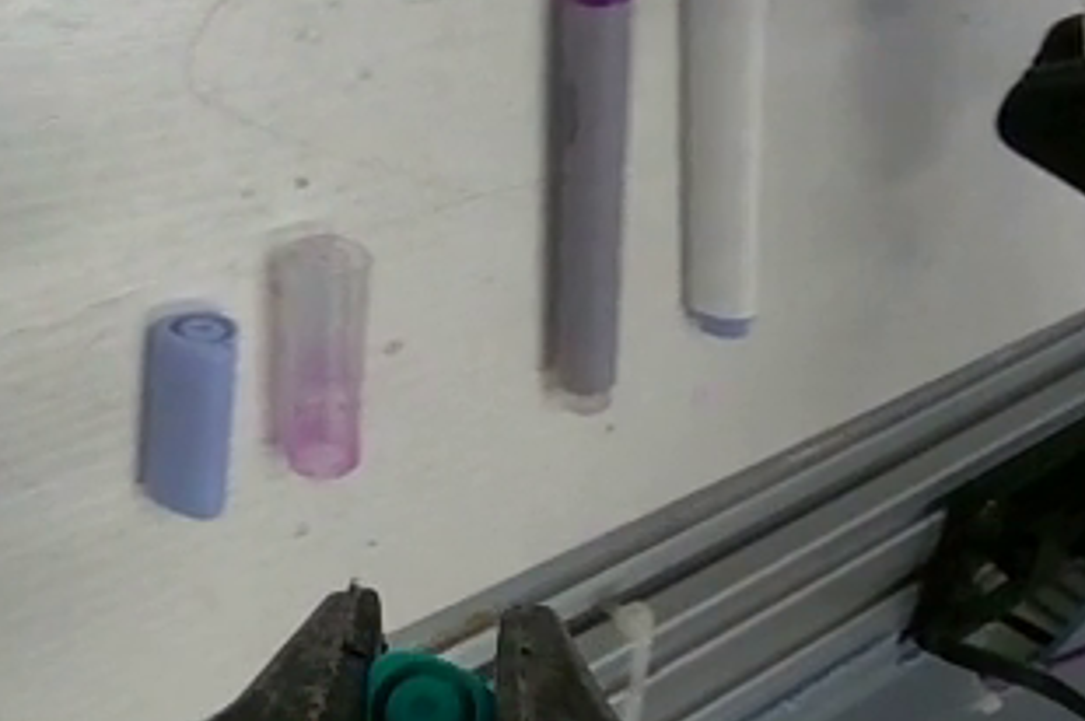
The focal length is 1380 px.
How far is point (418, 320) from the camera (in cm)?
23.2
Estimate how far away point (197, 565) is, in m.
0.23
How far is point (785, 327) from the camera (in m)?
0.30
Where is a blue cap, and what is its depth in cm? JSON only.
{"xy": [190, 344], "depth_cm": 19.7}
